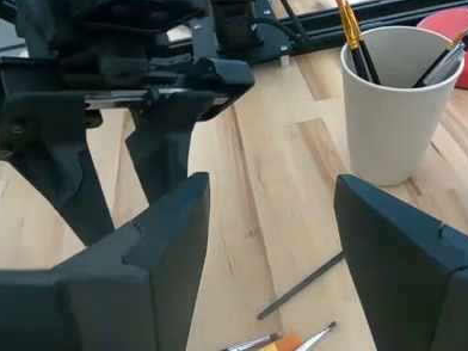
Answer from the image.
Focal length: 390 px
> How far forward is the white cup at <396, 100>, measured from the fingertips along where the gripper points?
165 millimetres
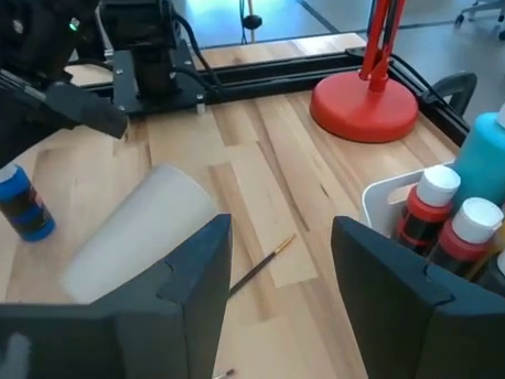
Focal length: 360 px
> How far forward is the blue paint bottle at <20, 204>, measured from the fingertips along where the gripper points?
194 millimetres
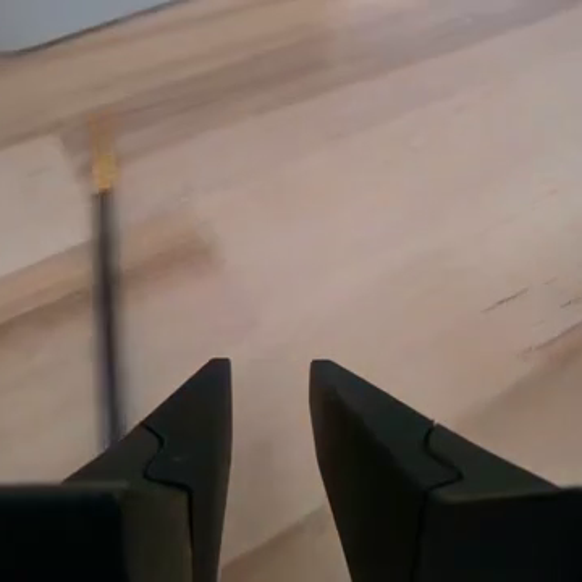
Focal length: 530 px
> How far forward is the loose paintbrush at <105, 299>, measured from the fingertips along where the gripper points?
42 millimetres
